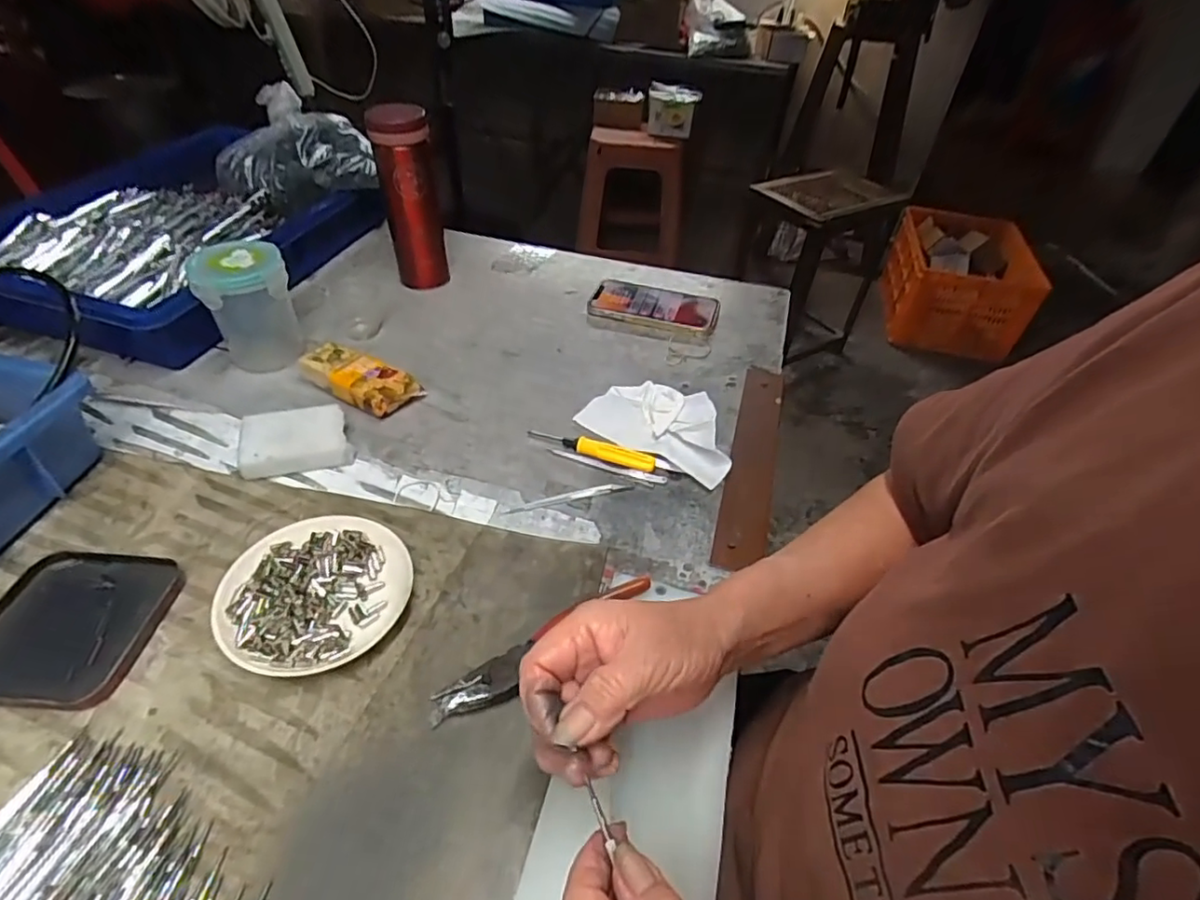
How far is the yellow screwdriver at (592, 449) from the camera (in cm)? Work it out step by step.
Edges: (529, 431), (656, 468)
Physical size across the line of sight ≈ 11.7 cm
Size in pixels = √((656 − 529)² + (468 − 431)²) = 132 px
Focal length ≈ 590 px
Depth = focal length × physical size / size in pixels = 590 × 11.7 / 132 = 52.3 cm
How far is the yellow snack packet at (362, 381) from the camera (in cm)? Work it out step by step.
Edges: (305, 353), (408, 403)
Physical size across the line of sight ≈ 10.9 cm
Size in pixels = √((408 − 305)² + (403 − 353)²) = 114 px
Depth = focal length × physical size / size in pixels = 590 × 10.9 / 114 = 56.4 cm
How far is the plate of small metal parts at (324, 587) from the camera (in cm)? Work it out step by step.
Edges: (213, 596), (410, 596)
Physical size across the line of sight ≈ 13.4 cm
Size in pixels = 410 − 213 = 197 px
Depth = focal length × physical size / size in pixels = 590 × 13.4 / 197 = 40.1 cm
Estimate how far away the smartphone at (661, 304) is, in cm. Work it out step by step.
Edges: (592, 295), (717, 319)
Physical size across the line of sight ≈ 15.2 cm
Size in pixels = √((717 − 592)² + (319 − 295)²) = 127 px
Depth = focal length × physical size / size in pixels = 590 × 15.2 / 127 = 70.6 cm
